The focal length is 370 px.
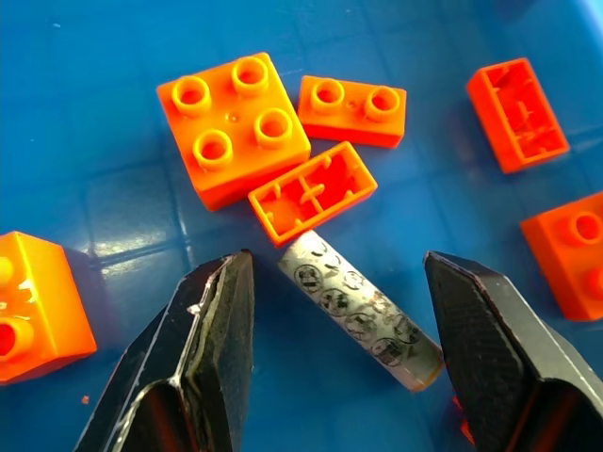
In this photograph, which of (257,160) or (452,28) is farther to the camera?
(452,28)

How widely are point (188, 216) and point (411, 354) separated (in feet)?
0.229

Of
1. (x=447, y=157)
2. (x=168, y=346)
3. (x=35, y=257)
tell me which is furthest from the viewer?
(x=447, y=157)

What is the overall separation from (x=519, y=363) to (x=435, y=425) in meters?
0.046

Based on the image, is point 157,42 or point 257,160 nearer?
point 257,160

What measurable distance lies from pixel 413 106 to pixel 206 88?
65 millimetres

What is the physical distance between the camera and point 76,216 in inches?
4.07

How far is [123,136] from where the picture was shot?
4.35 inches

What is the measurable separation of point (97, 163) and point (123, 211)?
17 millimetres

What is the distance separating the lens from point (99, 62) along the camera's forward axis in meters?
0.116

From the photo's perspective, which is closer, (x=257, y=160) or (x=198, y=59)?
(x=257, y=160)

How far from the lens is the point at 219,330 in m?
0.067

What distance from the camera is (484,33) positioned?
128 mm

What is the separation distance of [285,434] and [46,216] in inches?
3.42

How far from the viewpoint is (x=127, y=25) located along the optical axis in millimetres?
120

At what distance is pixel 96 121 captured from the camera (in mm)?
111

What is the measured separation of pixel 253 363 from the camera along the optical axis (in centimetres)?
9.7

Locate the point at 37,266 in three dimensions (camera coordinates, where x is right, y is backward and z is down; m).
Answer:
(-0.059, -0.084, 0.009)

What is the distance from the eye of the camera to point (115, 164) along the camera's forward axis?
10.8cm

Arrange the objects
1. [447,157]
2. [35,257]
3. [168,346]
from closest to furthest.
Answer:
1. [168,346]
2. [35,257]
3. [447,157]

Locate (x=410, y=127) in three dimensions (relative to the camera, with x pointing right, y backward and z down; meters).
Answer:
(0.036, -0.117, -0.031)

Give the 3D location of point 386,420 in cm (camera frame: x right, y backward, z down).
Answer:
(2.3, -9.6, 5.1)

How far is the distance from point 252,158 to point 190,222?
0.028m
